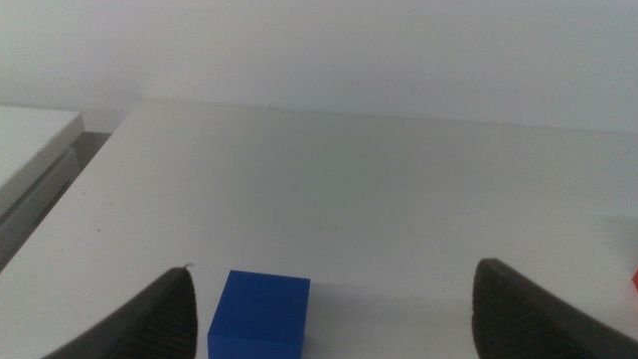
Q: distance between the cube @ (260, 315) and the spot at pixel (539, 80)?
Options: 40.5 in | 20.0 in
20.0 in
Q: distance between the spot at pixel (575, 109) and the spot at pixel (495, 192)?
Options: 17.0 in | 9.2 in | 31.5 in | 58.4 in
9.2 in
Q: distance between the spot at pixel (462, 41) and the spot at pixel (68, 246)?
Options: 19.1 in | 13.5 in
19.1 in
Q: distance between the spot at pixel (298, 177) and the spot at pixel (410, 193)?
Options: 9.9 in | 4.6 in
4.6 in
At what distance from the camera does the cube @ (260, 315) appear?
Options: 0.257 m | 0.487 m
0.257 m
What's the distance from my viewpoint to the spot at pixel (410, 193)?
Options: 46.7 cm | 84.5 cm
46.7 cm
